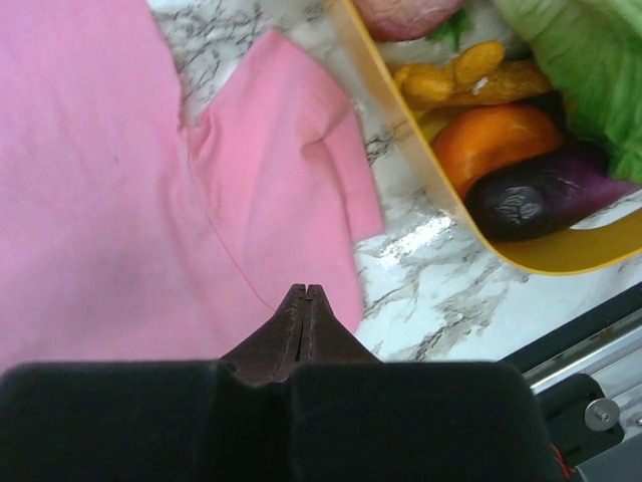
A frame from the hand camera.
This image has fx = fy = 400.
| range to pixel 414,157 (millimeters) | 245 |
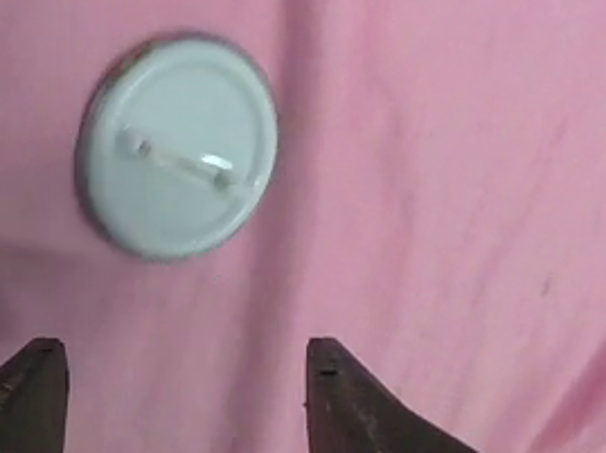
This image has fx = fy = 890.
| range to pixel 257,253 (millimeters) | 188 |
